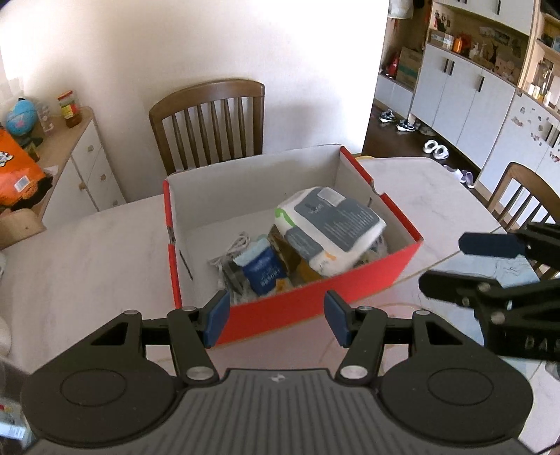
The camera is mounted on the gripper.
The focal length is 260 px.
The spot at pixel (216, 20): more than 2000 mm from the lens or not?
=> No
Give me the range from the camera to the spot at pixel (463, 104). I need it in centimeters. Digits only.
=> 156.0
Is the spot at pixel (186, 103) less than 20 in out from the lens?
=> No
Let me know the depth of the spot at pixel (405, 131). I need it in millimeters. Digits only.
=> 2282
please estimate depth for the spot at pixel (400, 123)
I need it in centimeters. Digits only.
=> 223.3
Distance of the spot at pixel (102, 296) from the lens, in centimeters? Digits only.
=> 32.3
